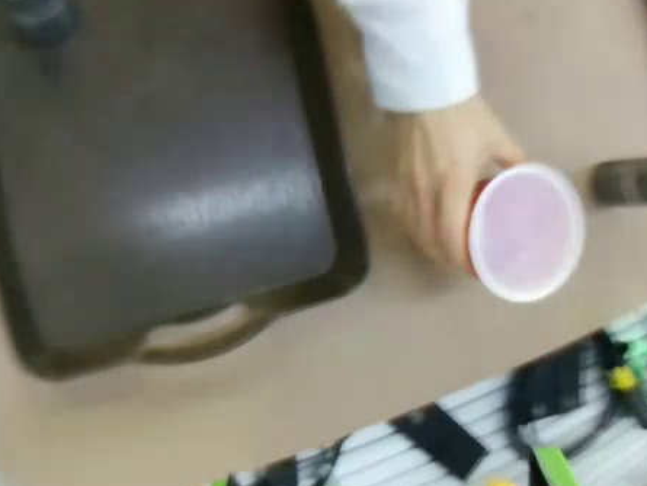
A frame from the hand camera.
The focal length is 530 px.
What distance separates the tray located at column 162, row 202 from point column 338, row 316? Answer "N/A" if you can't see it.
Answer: about 170 mm
